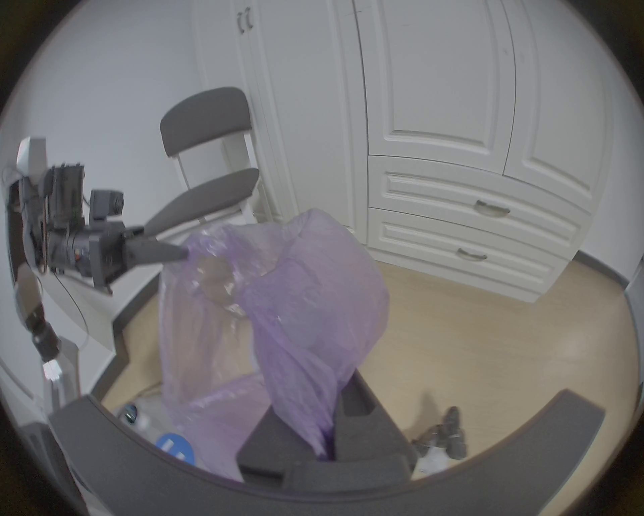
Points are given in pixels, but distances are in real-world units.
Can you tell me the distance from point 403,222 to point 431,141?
27.7 centimetres

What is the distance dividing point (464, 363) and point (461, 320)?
156 mm

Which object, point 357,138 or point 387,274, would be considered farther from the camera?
point 387,274

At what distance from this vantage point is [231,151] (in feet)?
2.382

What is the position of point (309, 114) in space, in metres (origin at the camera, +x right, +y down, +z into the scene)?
(-0.039, -0.475, 0.472)

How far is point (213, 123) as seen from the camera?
1.636 feet

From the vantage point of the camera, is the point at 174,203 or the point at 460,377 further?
the point at 174,203

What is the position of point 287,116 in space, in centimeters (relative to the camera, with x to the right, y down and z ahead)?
(-12.2, -50.6, 50.7)

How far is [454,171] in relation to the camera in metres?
0.381

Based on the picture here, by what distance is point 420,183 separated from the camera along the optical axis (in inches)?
18.01

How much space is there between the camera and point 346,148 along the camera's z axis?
1.651 ft

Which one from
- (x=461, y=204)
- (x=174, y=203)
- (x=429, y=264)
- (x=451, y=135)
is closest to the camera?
(x=451, y=135)

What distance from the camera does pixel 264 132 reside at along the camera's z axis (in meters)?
0.590

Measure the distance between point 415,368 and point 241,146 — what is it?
43.10 inches

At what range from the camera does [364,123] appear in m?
0.421

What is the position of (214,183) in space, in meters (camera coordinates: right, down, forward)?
(-0.393, -0.274, 0.548)

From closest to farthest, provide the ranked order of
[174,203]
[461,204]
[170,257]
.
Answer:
[170,257]
[461,204]
[174,203]

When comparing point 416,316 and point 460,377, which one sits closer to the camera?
point 460,377

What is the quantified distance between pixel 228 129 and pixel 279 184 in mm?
319

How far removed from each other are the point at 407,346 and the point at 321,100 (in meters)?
0.806

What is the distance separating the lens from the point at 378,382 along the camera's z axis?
1.340ft

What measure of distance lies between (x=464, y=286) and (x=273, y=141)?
3.181ft

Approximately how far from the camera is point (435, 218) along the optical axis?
0.501 metres
